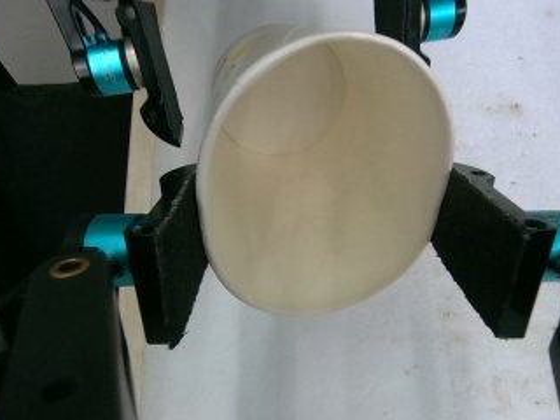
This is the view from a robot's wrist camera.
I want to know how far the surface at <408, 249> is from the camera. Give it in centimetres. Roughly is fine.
around 10 cm
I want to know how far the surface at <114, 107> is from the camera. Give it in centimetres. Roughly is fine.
around 33 cm
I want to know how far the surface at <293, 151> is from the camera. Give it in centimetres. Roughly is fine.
around 15 cm
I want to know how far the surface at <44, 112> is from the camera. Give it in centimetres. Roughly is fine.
around 32 cm
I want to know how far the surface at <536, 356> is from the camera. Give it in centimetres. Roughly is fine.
around 18 cm
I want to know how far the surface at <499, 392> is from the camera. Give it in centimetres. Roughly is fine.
around 17 cm
